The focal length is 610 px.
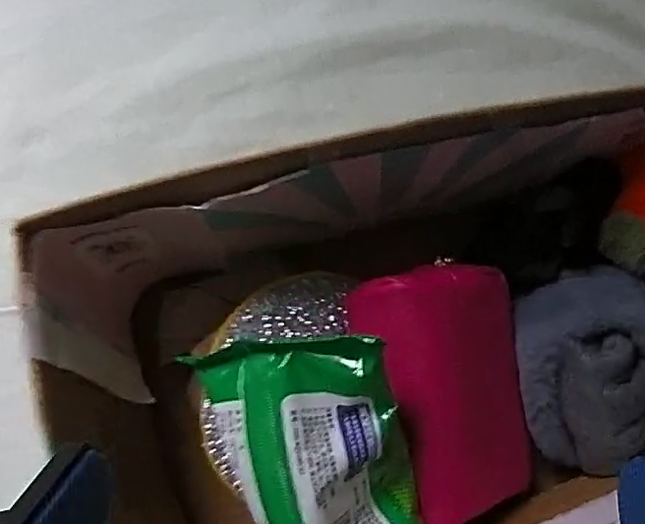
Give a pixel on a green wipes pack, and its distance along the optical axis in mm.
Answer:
(337, 473), 180 mm

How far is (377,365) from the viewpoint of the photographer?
18.7 centimetres

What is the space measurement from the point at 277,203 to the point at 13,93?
0.190m

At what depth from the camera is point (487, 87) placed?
298mm

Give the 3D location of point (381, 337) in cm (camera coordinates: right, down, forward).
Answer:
(1.9, 2.4, 19.1)

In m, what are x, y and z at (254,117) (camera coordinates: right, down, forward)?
(-0.034, -0.071, 0.287)

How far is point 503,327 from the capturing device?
0.204m

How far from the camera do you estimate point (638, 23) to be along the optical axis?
31.7cm

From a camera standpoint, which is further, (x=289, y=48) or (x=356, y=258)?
(x=289, y=48)

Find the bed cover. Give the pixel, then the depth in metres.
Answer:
(170, 50), 0.297 metres

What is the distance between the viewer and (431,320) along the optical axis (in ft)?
0.617

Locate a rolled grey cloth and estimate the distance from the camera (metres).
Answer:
(603, 365), 0.190 metres

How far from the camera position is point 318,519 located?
18.1 centimetres

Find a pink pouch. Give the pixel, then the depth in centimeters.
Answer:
[455,384], 18.9 centimeters

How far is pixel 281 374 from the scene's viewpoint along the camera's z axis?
184 millimetres

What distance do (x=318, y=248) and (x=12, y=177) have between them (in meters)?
0.162

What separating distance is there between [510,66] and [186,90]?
171mm

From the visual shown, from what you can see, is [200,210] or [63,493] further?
[200,210]

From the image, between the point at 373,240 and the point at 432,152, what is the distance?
6.9 centimetres

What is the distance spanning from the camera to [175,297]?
0.245 m

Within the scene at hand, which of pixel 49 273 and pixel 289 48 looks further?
pixel 289 48
